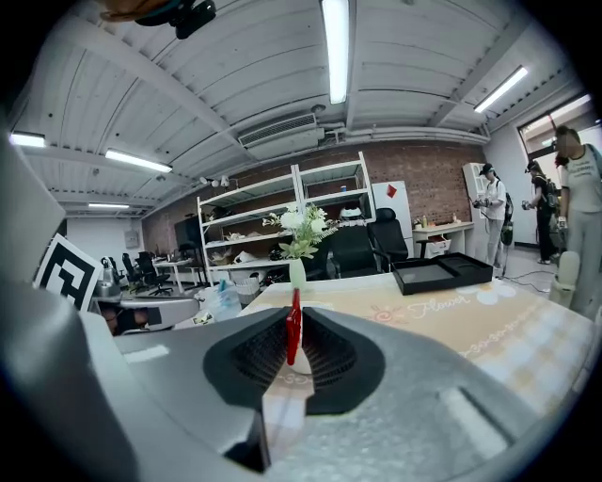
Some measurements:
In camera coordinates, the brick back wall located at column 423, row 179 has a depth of 2.07 m.
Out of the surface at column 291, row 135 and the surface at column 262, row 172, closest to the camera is the surface at column 291, row 135.
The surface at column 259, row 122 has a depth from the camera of 1.87 m.
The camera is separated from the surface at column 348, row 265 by 1.57 m.
